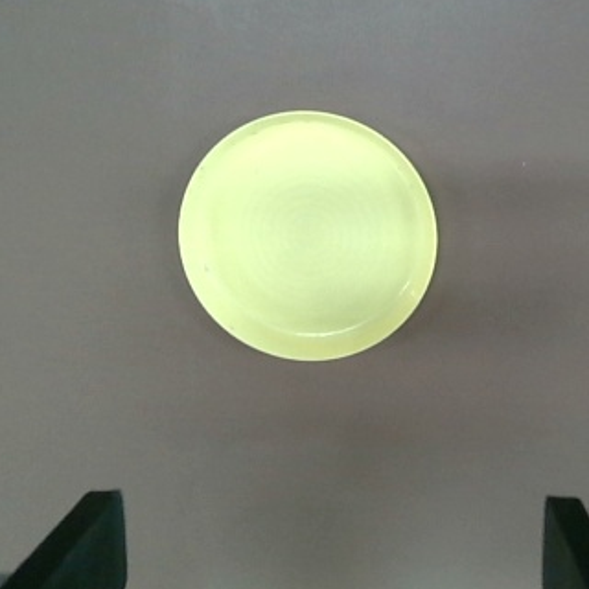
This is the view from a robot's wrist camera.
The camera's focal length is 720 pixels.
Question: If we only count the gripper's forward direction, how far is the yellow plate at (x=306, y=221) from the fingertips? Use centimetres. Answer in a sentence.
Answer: The axial distance from the jaws to the yellow plate at (x=306, y=221) is 36.5 cm.

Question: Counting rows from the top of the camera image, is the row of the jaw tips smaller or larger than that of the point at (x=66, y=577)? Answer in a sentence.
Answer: The row number is smaller for the jaw tips.

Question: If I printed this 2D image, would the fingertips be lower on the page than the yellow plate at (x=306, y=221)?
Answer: Yes.

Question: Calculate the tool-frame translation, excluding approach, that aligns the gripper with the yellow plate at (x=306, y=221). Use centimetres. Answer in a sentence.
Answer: Aligning the claw with the yellow plate at (x=306, y=221) in the gripper frame takes 4.5 cm left and 3.9 cm up.

